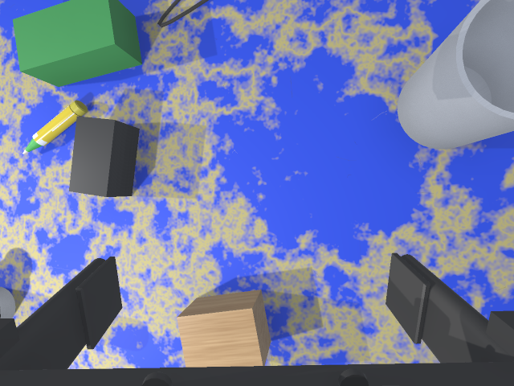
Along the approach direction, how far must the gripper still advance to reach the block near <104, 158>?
15.7 cm.

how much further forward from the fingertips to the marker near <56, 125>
20.2 cm.

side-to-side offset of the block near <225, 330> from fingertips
2.3 cm to the left.

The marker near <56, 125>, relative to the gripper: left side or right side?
Left.

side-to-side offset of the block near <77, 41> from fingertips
15.4 cm to the left.

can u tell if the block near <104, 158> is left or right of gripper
Left.

